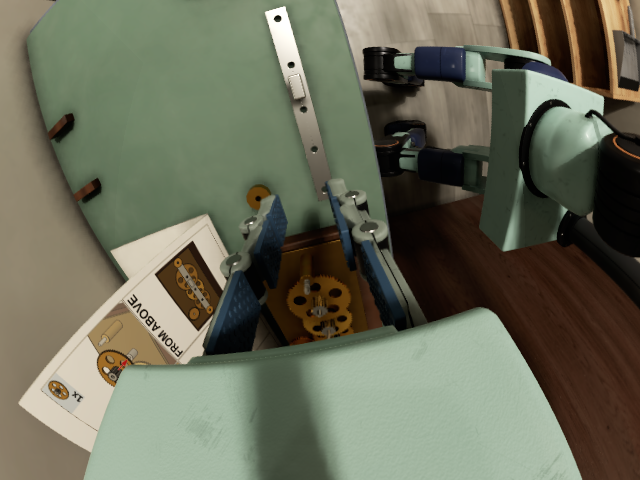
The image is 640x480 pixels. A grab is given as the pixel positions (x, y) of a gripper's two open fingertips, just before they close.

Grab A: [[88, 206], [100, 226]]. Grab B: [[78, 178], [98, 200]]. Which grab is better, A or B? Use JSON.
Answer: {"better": "B", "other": "misses"}

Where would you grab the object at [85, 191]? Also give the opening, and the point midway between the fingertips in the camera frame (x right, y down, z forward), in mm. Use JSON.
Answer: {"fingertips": [[84, 177], [94, 199]], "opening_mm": 34, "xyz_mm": [-314, -70, 253]}

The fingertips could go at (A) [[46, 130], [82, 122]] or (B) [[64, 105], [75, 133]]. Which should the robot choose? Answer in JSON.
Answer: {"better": "B", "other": "blocked"}

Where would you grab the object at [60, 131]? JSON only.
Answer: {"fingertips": [[59, 115], [67, 136]]}

